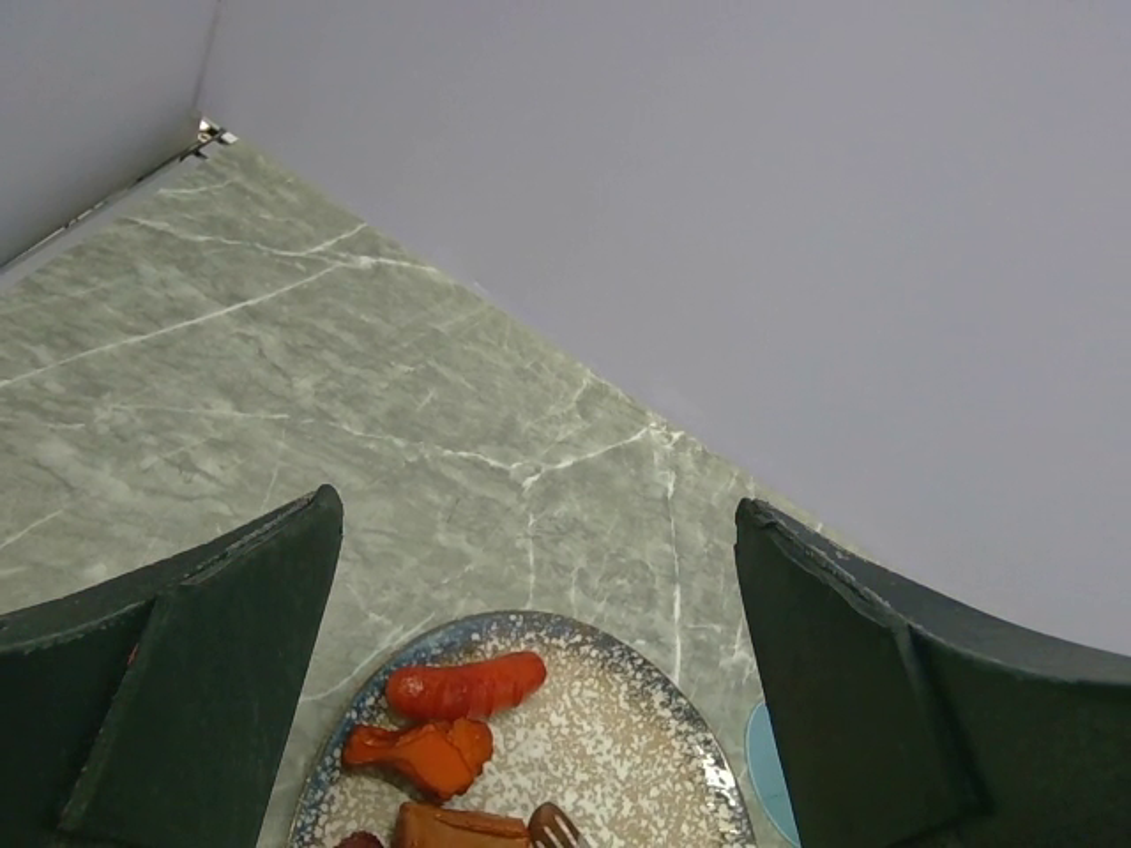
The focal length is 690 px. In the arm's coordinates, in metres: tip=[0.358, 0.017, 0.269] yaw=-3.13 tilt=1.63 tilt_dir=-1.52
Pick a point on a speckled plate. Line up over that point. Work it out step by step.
Speckled plate: at (610, 742)
Spot straight below the gripper: (243, 795)
Gap right in the picture: about 0.193 m
Gap up in the picture: about 0.058 m
Picture right, in the arm's axes = (cos(yaw), sin(yaw)) = (cos(-3.13), sin(-3.13)) = (-1.000, -0.012)
Picture up, in the arm's axes = (-sin(yaw), cos(yaw)) = (0.012, -1.000)
Move = gap right * picture right + gap up * picture up = 0.193 * (-1.000, -0.012) + 0.058 * (0.012, -1.000) = (-0.192, -0.060) m
New position = tip + move = (0.358, 0.017) + (-0.192, -0.060) = (0.166, -0.043) m
Length of the move = sqrt((-0.192)^2 + (-0.060)^2) = 0.201 m
Already lined up (within 0.02 m)? 0.201 >= 0.02, so no
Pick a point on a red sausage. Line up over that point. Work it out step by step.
Red sausage: at (426, 693)
Spot straight below the gripper: (243, 795)
Gap right in the picture: about 0.064 m
Gap up in the picture: about 0.049 m
Picture right, in the arm's axes = (cos(yaw), sin(yaw)) = (cos(-3.13), sin(-3.13)) = (-1.000, -0.012)
Picture up, in the arm's axes = (-sin(yaw), cos(yaw)) = (0.012, -1.000)
Move = gap right * picture right + gap up * picture up = 0.064 * (-1.000, -0.012) + 0.049 * (0.012, -1.000) = (-0.063, -0.050) m
New position = tip + move = (0.358, 0.017) + (-0.063, -0.050) = (0.295, -0.033) m
Length of the move = sqrt((-0.063)^2 + (-0.050)^2) = 0.080 m
Already lined up (within 0.02 m)? 0.080 >= 0.02, so no
